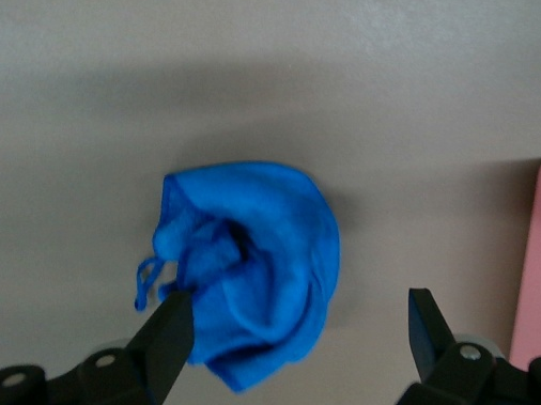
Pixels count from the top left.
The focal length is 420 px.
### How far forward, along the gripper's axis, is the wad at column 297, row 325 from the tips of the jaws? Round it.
9 cm

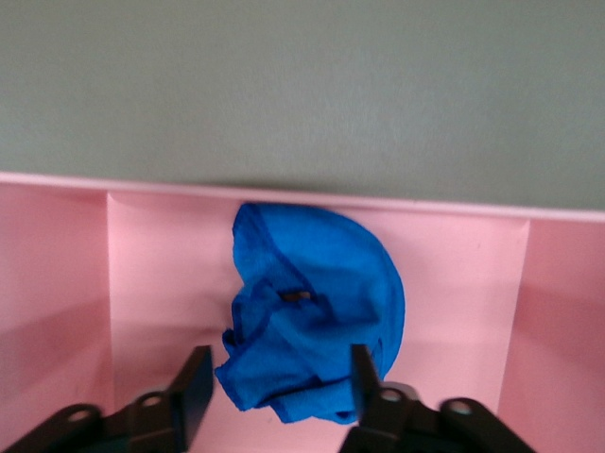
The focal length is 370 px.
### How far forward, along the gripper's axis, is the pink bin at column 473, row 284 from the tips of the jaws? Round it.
11 cm

